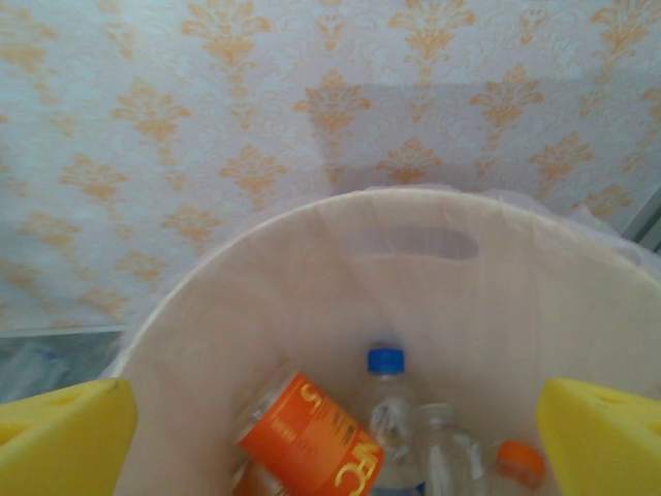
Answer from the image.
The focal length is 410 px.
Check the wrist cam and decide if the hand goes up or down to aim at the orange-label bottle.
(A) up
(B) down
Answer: B
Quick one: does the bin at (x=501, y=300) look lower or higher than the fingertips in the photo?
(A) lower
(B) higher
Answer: B
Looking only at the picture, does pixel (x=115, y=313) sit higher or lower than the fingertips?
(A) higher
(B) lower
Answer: A
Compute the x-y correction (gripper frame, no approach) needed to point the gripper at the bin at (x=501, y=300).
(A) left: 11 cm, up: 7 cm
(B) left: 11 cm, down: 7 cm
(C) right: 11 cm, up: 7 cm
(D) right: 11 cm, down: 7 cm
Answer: D
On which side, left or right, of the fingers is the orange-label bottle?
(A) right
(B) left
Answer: B
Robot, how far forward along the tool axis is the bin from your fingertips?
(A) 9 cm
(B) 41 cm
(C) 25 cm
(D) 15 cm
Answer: D
